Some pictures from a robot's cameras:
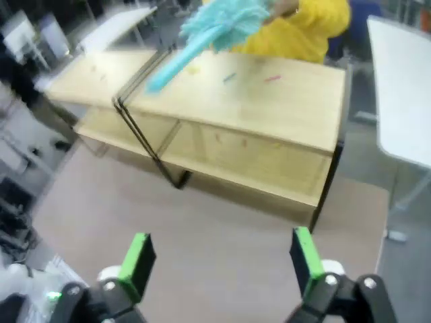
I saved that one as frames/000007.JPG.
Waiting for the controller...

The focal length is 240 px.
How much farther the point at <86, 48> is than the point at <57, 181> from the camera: 95.7 cm.
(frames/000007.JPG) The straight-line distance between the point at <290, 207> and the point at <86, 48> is 221.6 cm.
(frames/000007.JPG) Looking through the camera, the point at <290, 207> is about 62.4 cm away.
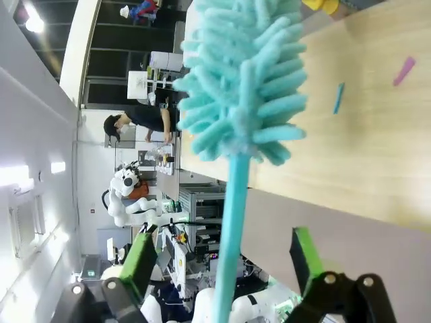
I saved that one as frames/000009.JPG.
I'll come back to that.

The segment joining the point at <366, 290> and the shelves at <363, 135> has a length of 14.9 cm.
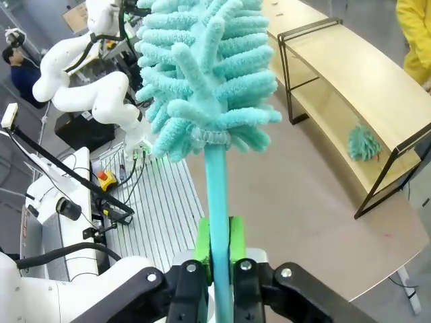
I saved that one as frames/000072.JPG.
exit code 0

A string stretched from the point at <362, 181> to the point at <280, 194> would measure 27.1 cm.
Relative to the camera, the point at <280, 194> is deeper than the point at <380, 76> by 30.9 cm.
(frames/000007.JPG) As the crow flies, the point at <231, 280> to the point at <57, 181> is 82.0 cm.
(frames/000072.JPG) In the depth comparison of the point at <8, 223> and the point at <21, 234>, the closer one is the point at <21, 234>.
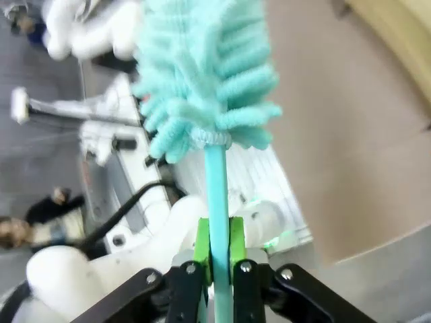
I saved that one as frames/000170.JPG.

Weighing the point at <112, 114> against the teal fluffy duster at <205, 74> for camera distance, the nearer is the teal fluffy duster at <205, 74>.
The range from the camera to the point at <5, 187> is 224.6 cm.
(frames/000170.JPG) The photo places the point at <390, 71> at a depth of 47.9 cm.
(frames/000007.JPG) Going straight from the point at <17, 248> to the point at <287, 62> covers 274.6 cm.
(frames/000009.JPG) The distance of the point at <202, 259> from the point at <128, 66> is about 476.6 cm.
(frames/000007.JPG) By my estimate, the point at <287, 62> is 42.4 cm from the camera.
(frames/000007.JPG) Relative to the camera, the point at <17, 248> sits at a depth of 178.6 cm.
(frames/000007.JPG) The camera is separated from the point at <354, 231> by 54.1 cm.
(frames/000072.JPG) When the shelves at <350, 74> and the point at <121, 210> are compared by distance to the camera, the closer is the shelves at <350, 74>.
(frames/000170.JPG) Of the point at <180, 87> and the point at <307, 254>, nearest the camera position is the point at <180, 87>.
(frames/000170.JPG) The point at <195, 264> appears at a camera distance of 12.0 cm.
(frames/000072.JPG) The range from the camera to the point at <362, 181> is 50.5 cm.
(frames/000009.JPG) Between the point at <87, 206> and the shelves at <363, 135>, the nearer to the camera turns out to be the shelves at <363, 135>.
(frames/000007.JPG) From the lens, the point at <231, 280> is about 55.9 cm away.
